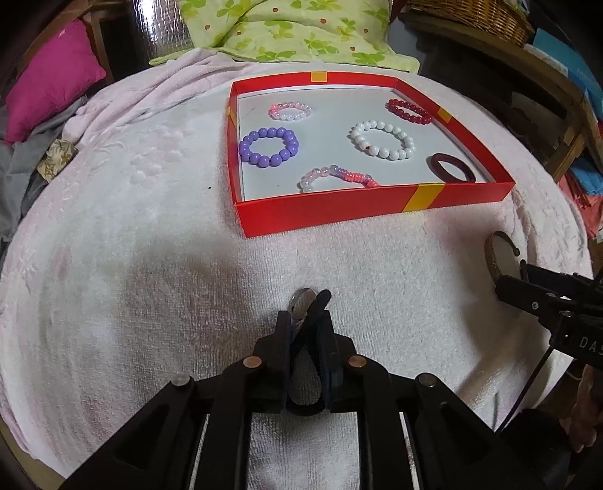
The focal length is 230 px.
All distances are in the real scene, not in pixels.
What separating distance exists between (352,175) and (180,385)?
0.548 ft

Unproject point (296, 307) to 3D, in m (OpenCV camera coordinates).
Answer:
(-0.003, 0.026, 0.124)

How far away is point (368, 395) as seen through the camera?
0.197ft

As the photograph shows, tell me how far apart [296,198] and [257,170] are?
2.80 inches

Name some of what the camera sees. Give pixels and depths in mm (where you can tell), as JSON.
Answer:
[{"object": "towel", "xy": [132, 264], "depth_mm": 136}, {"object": "red tray", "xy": [339, 211], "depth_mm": 141}, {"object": "ring", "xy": [300, 302]}]

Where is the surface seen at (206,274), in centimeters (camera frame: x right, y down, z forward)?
(-5.8, 0.9, 13.3)

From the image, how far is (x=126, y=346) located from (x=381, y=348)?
0.505ft

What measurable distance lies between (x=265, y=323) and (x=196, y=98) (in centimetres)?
43.1

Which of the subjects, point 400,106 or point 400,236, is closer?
point 400,236

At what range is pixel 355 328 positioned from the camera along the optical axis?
0.12m

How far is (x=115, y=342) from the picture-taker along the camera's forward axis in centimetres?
10.7

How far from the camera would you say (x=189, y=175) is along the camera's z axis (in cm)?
18.4

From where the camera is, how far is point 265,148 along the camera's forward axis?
0.622 ft

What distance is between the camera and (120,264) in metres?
0.14

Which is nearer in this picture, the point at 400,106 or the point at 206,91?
the point at 400,106

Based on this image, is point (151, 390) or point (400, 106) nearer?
point (151, 390)

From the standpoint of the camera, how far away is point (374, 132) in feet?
0.67

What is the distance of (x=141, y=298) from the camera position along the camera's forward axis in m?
0.12
